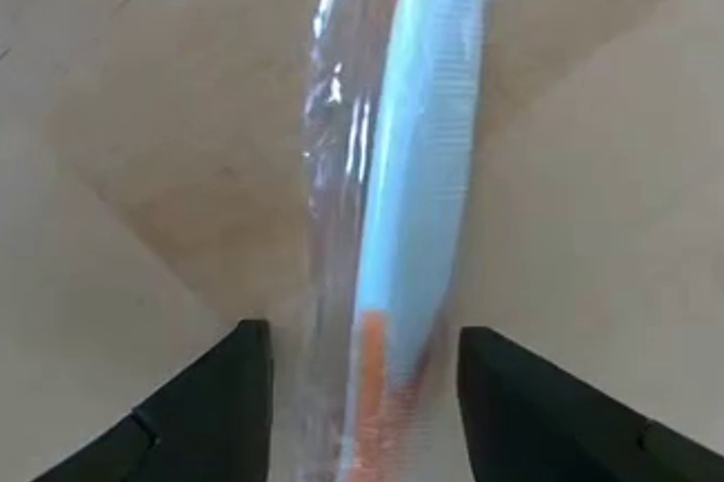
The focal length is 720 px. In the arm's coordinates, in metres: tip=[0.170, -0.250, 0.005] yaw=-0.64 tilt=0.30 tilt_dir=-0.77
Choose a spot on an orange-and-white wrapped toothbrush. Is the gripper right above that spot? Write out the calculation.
Orange-and-white wrapped toothbrush: at (414, 209)
Where the gripper would land: (362, 360)
Gap right in the picture ~ 0.006 m
Gap up in the picture ~ 0.025 m
Picture right, in the arm's axes = (cos(yaw), sin(yaw)) = (cos(-0.64), sin(-0.64)) = (0.802, -0.597)
Picture up, in the arm's axes = (-sin(yaw), cos(yaw)) = (0.597, 0.802)
Move = gap right * picture right + gap up * picture up = 0.006 * (0.802, -0.597) + 0.025 * (0.597, 0.802) = (0.020, 0.016) m
New position = tip + move = (0.170, -0.250) + (0.020, 0.016) = (0.190, -0.234) m
Distance to move = sqrt(0.020**2 + 0.016**2) = 0.026 m
Lined up (within 0.02 m)? 0.026 >= 0.02, so no
